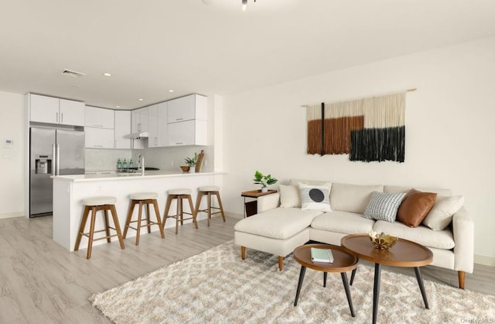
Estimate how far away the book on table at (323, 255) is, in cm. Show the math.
Opposite edges: (310, 255), (333, 257)
Physical span ≈ 17.9 cm
Span in pixels = sqrt((333 - 310)^2 + (257 - 255)^2) = 23 px
Focal length ≈ 260 px
Distance from the camera = focal length * physical span / span in pixels = 260 * 17.9 / 23 = 202.3 cm
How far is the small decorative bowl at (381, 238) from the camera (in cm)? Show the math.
Opposite edges: (368, 234), (395, 244)
Physical span ≈ 21.8 cm
Span in pixels = sqrt((395 - 368)^2 + (244 - 234)^2) = 29 px
Distance from the camera = focal length * physical span / span in pixels = 260 * 21.8 / 29 = 195.4 cm
